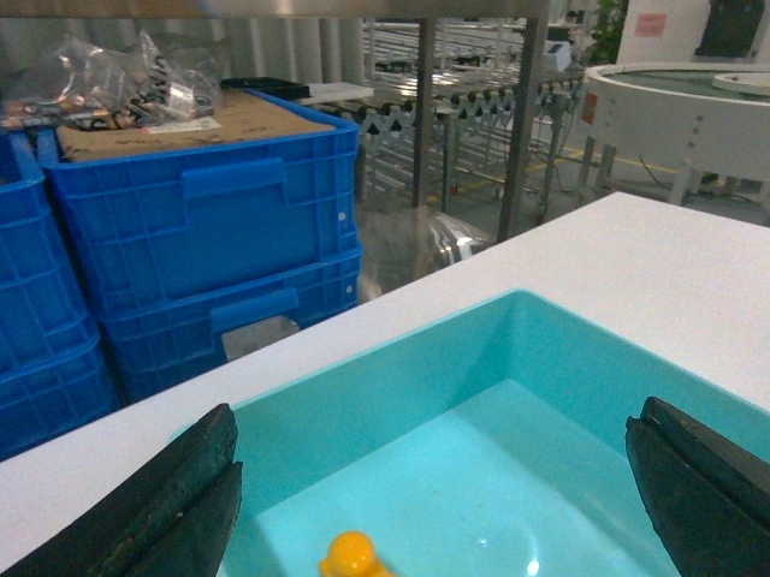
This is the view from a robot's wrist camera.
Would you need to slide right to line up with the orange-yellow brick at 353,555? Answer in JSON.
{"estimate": false}
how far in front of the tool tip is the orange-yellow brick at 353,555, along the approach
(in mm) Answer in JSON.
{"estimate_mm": 83}
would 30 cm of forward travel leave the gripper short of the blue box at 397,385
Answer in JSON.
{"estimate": false}
